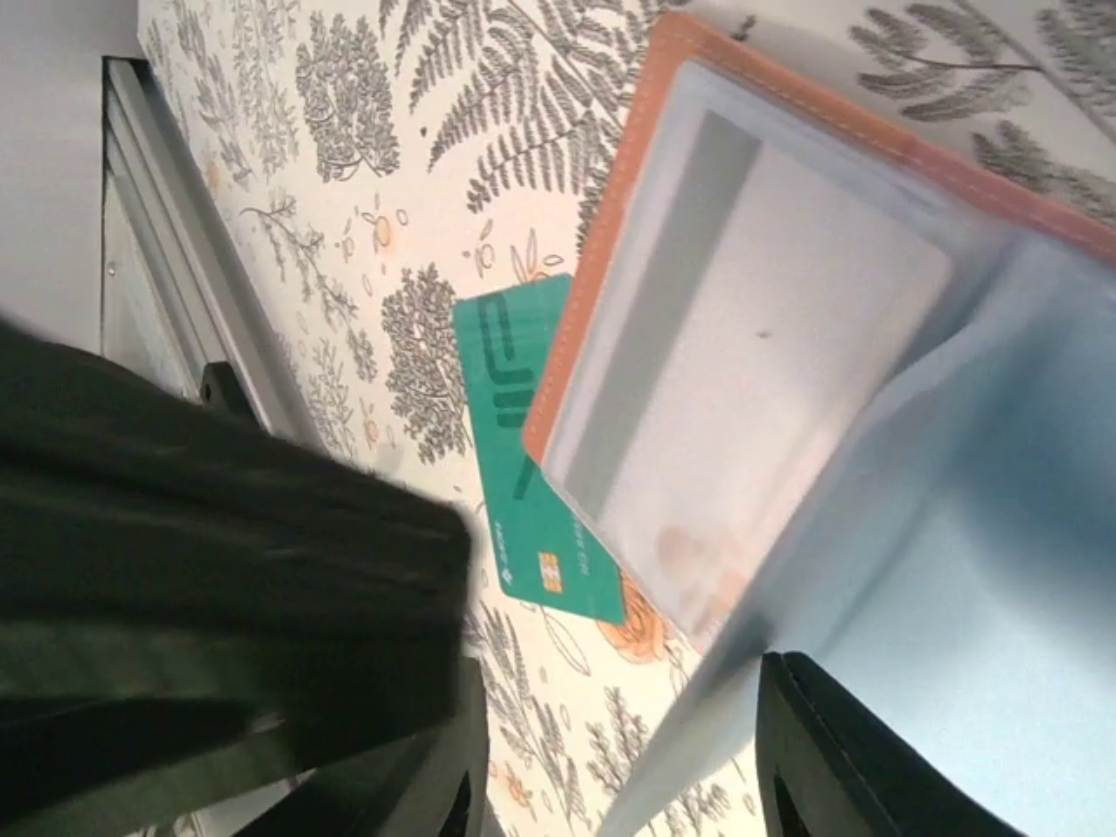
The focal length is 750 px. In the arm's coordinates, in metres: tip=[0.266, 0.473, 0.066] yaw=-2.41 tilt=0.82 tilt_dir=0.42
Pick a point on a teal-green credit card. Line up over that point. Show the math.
Teal-green credit card: at (555, 565)
Going straight down, the gripper lands at: (816, 591)
Offset right in the image ≈ -0.086 m
Offset up in the image ≈ -0.026 m (as if seen from straight overhead; perspective puts the point's pixel above the landing spot)
Image right, in the arm's axes = (cos(yaw), sin(yaw)) = (cos(-2.41), sin(-2.41)) = (-0.744, -0.668)
Image up, in the arm's axes = (-sin(yaw), cos(yaw)) = (0.668, -0.744)
Move = offset right · image right + offset up · image up = -0.086 · (-0.744, -0.668) + (-0.026) · (0.668, -0.744) = (0.047, 0.077) m
New position = tip + move = (0.266, 0.473) + (0.047, 0.077) = (0.313, 0.550) m
Distance to move = √(0.047² + 0.077²) = 0.090 m
Already lined up (within 0.02 m)? 0.090 ≥ 0.02, so no
